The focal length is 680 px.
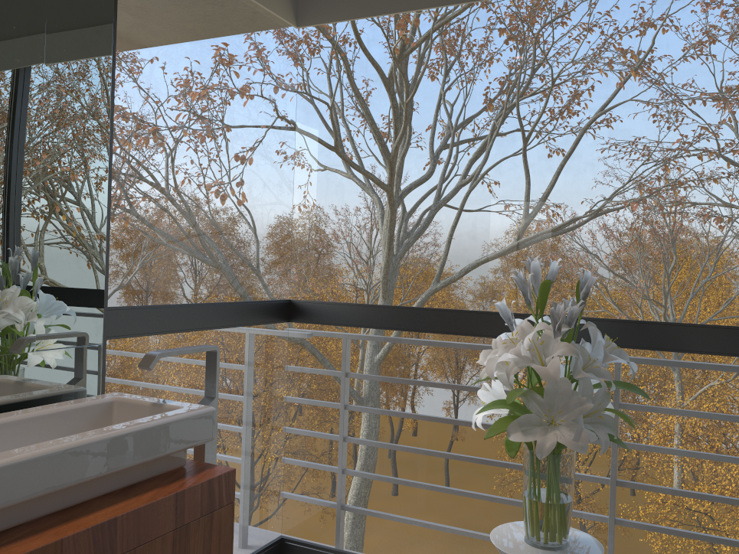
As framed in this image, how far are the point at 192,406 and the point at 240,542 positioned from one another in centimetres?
541

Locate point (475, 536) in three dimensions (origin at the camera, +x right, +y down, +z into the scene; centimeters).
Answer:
(96, 234, 611)

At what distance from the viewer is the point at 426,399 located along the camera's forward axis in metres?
4.69

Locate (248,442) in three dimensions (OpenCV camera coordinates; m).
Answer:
(-1.30, 1.79, 7.33)

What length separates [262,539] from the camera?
22.7 ft

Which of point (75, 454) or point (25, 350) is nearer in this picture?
point (75, 454)

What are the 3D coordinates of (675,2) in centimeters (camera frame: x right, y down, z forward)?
(184, -165, 408)

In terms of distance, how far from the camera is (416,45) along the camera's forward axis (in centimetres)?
1489

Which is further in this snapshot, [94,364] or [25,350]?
[94,364]

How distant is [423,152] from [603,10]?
1508 mm

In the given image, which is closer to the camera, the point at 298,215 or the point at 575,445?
the point at 575,445

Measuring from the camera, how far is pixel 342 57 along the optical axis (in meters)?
13.9

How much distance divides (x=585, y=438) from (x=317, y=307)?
51.7 inches

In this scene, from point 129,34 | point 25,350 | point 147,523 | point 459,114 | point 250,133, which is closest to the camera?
point 147,523

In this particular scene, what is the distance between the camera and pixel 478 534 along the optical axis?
6.05 metres

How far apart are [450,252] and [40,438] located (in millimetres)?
3539

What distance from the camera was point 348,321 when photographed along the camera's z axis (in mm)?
2667

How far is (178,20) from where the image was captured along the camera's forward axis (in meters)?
7.39

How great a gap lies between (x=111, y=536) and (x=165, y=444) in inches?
10.0

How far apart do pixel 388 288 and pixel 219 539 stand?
14027mm

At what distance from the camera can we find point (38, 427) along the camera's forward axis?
1585 mm

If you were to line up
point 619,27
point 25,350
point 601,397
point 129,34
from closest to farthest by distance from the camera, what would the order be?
point 25,350
point 601,397
point 619,27
point 129,34

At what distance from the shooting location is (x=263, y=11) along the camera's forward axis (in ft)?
25.9
